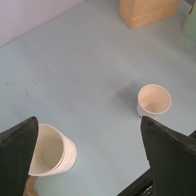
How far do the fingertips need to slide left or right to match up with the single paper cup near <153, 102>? For the single paper cup near <153, 102>: 19.8 cm right.
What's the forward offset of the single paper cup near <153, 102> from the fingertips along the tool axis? Estimated 25.7 cm.
